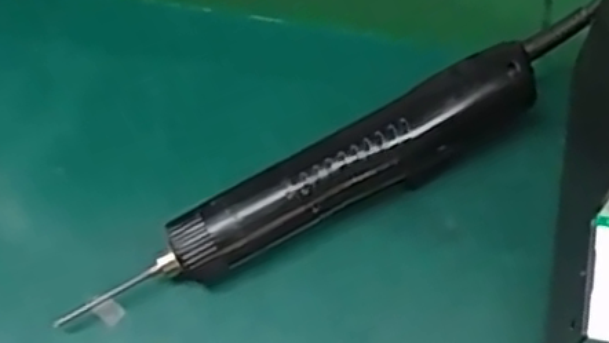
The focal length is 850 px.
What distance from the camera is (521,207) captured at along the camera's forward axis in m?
0.439

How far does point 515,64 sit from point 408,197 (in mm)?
88

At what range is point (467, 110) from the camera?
16.65 inches

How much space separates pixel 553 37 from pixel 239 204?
0.598 feet

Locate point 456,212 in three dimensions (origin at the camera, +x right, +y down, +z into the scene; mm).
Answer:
(81, 22, 441)

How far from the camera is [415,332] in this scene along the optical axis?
41.9cm

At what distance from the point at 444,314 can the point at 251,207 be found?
11.1cm

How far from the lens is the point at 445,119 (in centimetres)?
42.2

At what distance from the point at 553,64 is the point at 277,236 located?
19.0 centimetres

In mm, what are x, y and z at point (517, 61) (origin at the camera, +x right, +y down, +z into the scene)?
(107, -56, 421)

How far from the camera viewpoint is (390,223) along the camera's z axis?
1.447ft

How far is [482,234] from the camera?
1.428 feet

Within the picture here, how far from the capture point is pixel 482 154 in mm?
453

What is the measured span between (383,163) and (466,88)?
0.186ft

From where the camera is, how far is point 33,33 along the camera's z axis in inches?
19.78

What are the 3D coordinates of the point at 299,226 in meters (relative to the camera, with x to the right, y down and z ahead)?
(-0.002, 0.028, 0.423)

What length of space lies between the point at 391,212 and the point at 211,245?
97mm

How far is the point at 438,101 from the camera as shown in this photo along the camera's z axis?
424 mm
